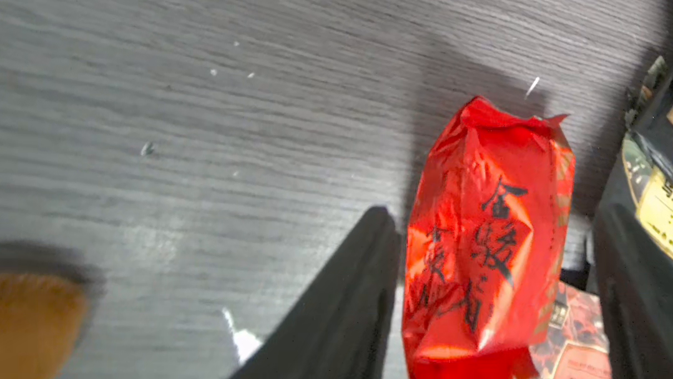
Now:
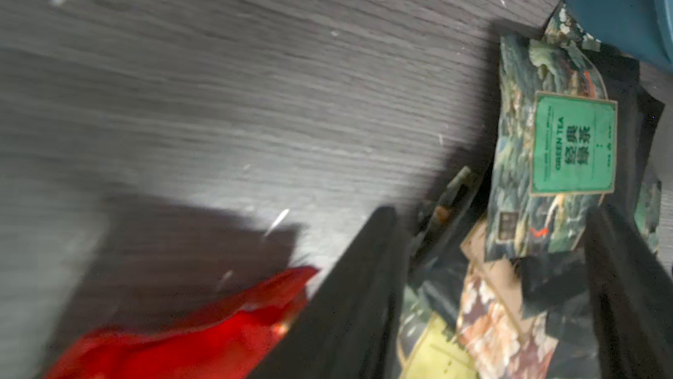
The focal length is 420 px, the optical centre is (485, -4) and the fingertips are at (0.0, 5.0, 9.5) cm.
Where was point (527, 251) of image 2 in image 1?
out of view
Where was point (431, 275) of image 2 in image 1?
[647, 134]
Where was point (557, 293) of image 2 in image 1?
out of view
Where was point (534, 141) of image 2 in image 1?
out of view
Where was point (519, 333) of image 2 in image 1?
out of view
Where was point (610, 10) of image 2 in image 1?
out of view
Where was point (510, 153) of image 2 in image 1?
out of view
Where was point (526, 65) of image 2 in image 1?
out of view
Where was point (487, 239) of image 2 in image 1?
out of view
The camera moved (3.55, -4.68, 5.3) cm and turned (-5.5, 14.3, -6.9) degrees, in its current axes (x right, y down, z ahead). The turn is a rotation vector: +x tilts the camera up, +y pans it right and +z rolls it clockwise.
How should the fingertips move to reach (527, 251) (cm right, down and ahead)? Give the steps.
In image 1: out of view, so can't triangulate
Depth: about 15.6 cm
Right of the camera: about 1.6 cm
Down from the camera: about 8.9 cm
From the fingertips = (right, down, depth) - fingertips = (1.6, 8.9, 15.6) - (0.0, 5.0, 9.5) = (1.6, 3.9, 6.1) cm
Would the fingertips close on that exact spot? no
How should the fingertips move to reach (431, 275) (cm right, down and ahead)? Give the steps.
In image 1: (647, 134)
Lens distortion: small
Corrected for the turn = (647, 134) rotated by (5.5, -14.3, 6.9) degrees = (519, 95)
Parallax in y = 95 - 275 = -180 px
Pixels from centre = 95 - (-4) = 99 px
Depth = (focal length * move down - pixels from centre * move ahead) / parallax = (420 * (-4.68) - 99 * 5.3) / (-180) = (-1965.6 - 524.7) / (-180) = -2490.3 / (-180) = 13.8 cm
Right of the camera: about -1.8 cm
Down from the camera: about 8.6 cm
From the fingertips = (right, down, depth) - fingertips = (-1.8, 8.6, 13.8) - (0.0, 5.0, 9.5) = (-1.8, 3.6, 4.3) cm
Would the fingertips close on that exact spot? no
